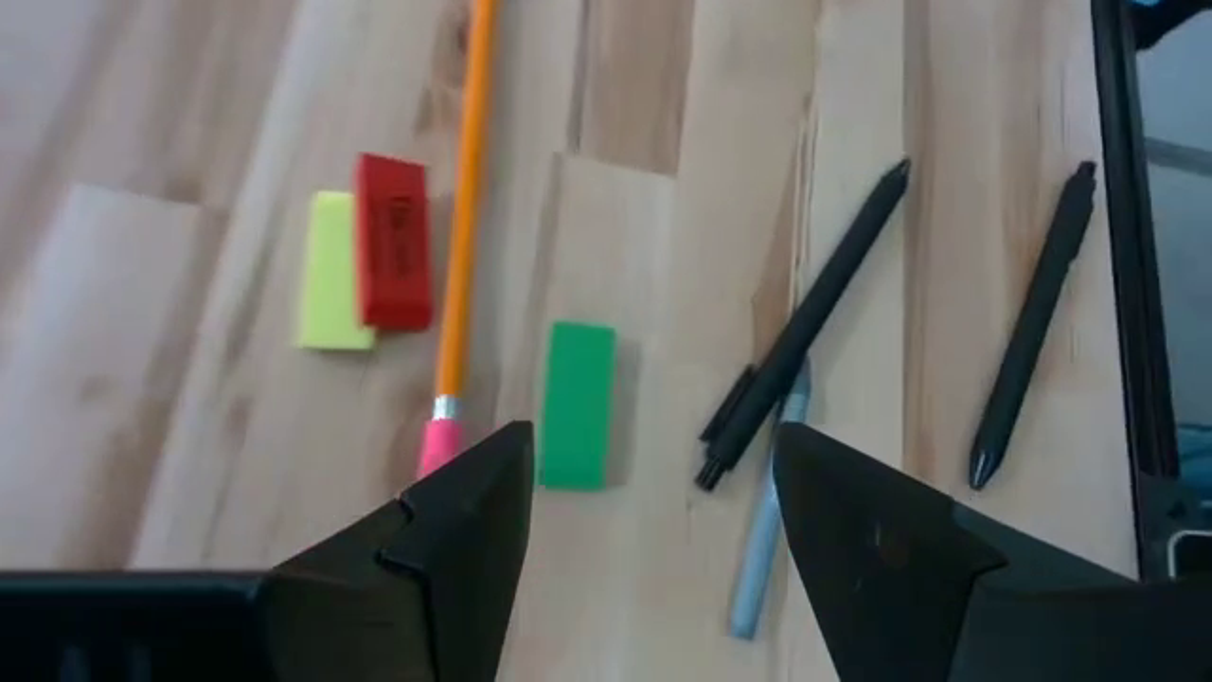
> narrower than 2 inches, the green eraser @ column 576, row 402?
Yep
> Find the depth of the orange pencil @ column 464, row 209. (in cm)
18.9
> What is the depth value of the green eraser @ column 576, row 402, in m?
0.184
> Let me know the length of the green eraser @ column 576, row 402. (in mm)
51
